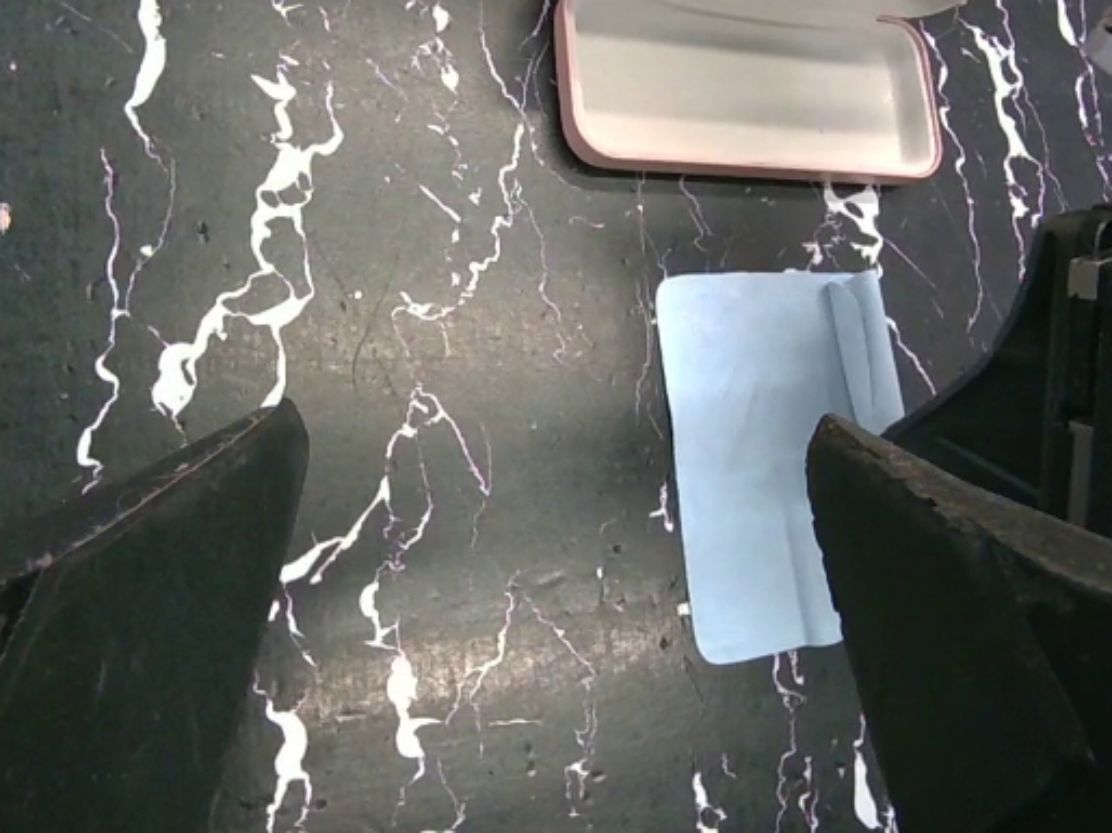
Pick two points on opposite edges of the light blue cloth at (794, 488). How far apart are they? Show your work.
Actual size ≈ 13.6 cm
Opposite edges: (769, 272), (812, 644)
Size in pixels = sqrt((812 - 769)^2 + (644 - 272)^2) = 374 px
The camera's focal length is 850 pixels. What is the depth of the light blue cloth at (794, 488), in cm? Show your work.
Distance from the camera = focal length * actual size / size in pixels = 850 * 13.6 / 374 = 30.9 cm
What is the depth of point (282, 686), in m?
0.238
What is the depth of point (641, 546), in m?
0.285
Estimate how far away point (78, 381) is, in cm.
23.2
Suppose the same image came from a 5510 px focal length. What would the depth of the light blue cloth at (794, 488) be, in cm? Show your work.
Distance from the camera = focal length * actual size / size in pixels = 5510 * 13.6 / 374 = 200.4 cm
